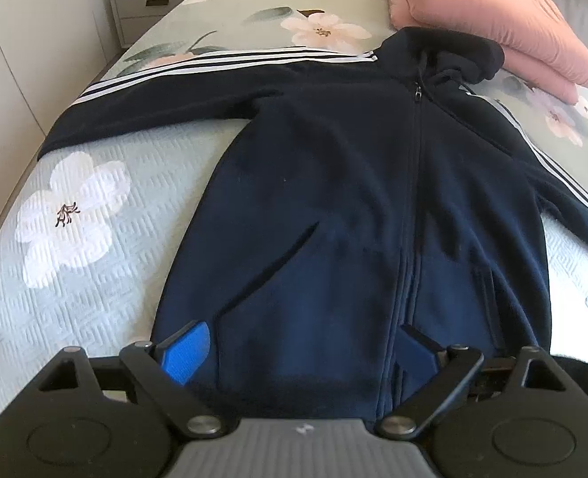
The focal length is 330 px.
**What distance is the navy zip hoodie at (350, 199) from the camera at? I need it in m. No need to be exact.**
0.41 meters

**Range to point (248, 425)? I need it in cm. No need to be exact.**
6 centimeters

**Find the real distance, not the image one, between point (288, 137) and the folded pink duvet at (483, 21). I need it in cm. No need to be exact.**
62 centimeters

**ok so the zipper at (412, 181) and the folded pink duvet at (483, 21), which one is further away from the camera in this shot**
The folded pink duvet

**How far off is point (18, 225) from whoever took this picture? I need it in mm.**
365 millimeters

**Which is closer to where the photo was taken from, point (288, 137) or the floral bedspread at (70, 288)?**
The floral bedspread at (70, 288)

